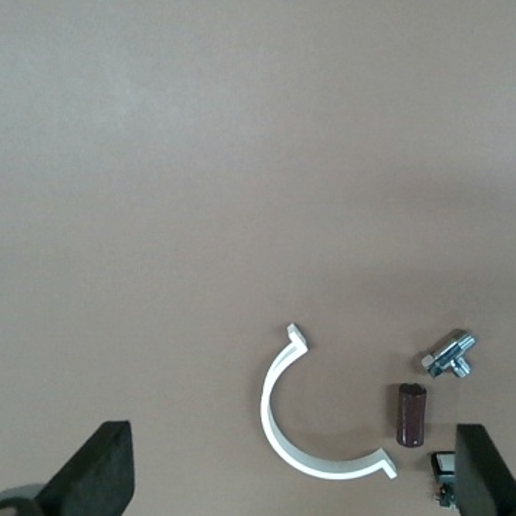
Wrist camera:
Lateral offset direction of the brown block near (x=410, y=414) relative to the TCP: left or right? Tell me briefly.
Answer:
Going by the photo, right.
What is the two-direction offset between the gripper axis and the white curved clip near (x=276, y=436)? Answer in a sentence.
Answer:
The gripper should go 4.5 cm to the left and 17.3 cm down.
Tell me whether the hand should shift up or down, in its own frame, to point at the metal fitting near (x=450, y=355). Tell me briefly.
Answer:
Shift down.
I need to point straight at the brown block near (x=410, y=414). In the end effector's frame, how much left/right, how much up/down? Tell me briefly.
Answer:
It's 9.6 cm to the right and 14.9 cm down.
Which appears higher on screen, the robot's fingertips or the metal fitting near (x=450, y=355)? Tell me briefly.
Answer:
The metal fitting near (x=450, y=355) is higher in the picture.
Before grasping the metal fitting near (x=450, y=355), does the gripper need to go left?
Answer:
no
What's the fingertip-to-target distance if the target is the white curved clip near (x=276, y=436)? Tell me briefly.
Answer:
About 43.9 cm.
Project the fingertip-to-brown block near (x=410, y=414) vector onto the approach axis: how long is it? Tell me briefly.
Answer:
The brown block near (x=410, y=414): 39.9 cm.
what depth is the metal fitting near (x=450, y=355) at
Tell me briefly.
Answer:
I'd say 56.9 cm.
